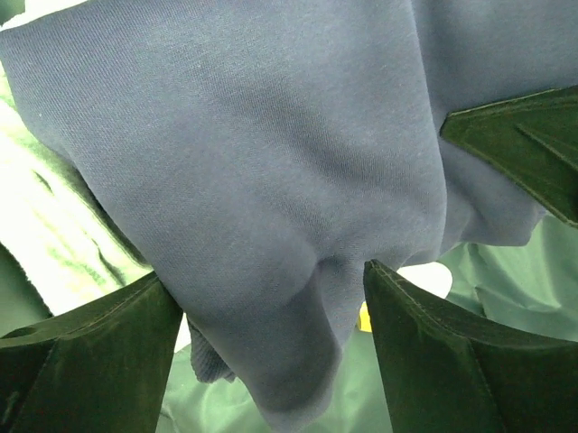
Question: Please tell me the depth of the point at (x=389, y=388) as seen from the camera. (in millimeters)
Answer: Approximately 113 millimeters.

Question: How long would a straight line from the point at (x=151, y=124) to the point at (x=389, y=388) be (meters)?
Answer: Approximately 0.11 meters.

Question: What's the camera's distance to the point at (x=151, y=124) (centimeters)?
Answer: Approximately 10 centimeters.

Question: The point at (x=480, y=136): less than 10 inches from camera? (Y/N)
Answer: Y.

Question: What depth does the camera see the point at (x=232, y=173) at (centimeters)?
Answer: Approximately 11 centimeters.

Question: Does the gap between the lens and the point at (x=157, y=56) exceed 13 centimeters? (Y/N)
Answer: N.

